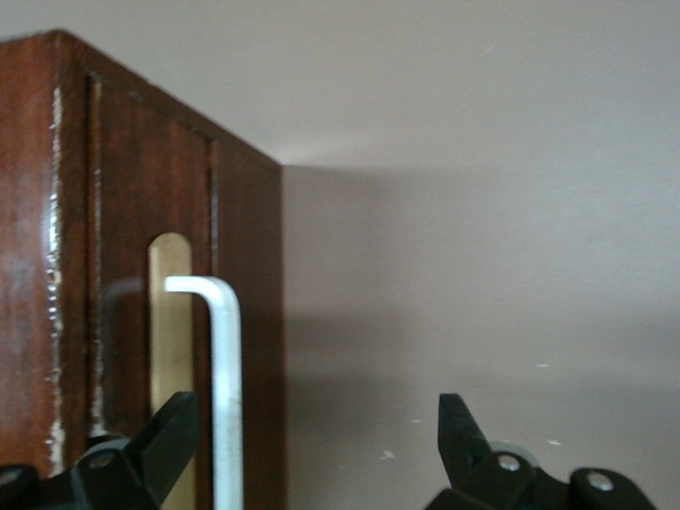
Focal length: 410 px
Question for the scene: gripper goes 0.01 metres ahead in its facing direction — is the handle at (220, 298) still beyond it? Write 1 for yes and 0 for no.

1

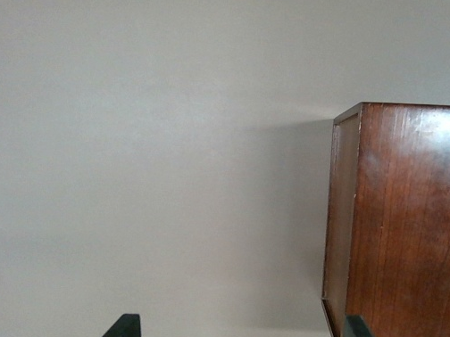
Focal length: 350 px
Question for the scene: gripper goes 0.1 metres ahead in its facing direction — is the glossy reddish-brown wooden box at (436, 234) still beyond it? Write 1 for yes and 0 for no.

1

